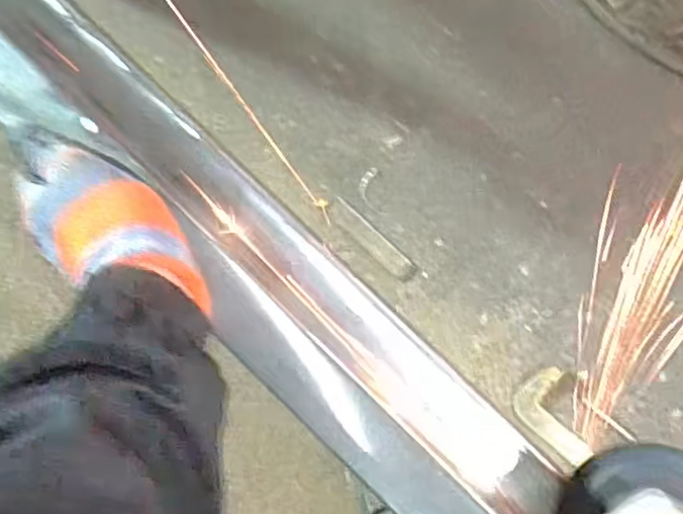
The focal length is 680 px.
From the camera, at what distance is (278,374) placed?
0.385 m

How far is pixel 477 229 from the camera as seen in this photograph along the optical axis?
118.4 centimetres

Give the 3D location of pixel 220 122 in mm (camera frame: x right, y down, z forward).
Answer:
(-217, -240, 1227)

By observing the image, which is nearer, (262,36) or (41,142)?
(41,142)

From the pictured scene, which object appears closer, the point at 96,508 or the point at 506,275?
the point at 96,508

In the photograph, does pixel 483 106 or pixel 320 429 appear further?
pixel 483 106

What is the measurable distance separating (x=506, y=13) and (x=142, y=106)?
926mm

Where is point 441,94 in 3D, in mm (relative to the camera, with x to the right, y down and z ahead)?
(176, -287, 1211)

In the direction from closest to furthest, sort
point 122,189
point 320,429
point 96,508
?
point 96,508 < point 122,189 < point 320,429

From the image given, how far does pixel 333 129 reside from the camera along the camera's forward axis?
48.39 inches

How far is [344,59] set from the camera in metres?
1.213

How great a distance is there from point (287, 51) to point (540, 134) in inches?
18.41

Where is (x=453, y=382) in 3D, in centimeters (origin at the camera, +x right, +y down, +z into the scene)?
(6.8, 7.6, 41.5)

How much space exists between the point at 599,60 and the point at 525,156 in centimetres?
20.3

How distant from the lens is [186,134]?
1.439 ft

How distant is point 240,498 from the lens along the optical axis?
1.209 m

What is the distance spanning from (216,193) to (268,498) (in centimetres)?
90.9

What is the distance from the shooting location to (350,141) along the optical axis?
119.3 cm

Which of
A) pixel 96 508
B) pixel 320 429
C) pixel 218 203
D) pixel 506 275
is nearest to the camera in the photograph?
pixel 96 508

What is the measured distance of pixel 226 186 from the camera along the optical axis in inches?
16.85

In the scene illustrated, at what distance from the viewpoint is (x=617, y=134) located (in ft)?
3.810

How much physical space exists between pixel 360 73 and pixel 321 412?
0.930 meters

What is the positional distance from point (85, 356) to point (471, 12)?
3.544 ft
